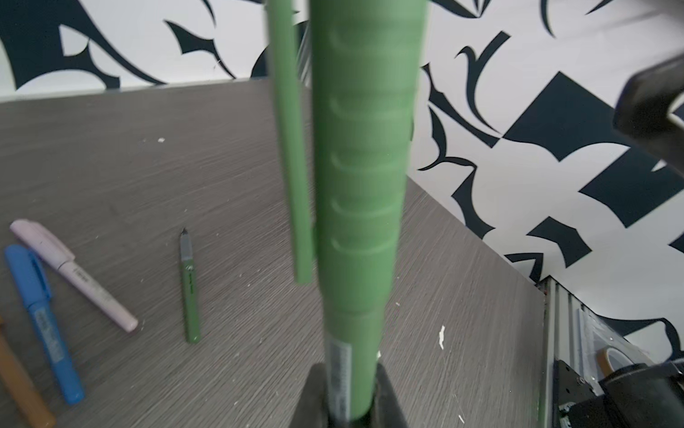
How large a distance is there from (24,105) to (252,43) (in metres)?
0.397

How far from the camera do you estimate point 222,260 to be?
1.147 feet

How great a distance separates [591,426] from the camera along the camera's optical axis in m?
0.365

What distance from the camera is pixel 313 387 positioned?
0.082 m

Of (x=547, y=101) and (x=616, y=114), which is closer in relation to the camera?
(x=616, y=114)

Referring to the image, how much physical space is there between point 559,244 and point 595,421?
35.3 cm

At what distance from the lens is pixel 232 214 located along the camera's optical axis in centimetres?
39.8

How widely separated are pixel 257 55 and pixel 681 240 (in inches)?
34.24

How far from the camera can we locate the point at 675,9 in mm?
440

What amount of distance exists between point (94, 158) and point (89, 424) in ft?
0.890

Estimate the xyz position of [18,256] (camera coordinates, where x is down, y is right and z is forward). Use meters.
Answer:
(0.033, -0.272, 0.256)

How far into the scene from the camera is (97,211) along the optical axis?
0.321m

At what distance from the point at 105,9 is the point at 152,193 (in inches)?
10.06

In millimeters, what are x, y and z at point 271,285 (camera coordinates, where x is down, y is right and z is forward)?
(78, -82, 355)

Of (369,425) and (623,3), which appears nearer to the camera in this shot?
(369,425)

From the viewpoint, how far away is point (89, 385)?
0.762 feet

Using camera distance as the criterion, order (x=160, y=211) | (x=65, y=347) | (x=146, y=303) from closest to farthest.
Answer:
(x=65, y=347), (x=146, y=303), (x=160, y=211)

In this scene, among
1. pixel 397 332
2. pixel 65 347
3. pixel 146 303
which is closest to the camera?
pixel 65 347

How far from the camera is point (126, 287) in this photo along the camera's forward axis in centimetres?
28.7

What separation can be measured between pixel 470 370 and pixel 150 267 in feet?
1.326

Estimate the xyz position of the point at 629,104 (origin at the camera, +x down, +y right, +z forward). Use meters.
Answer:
(-0.029, 0.081, 0.086)

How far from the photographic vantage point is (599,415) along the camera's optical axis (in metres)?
0.359
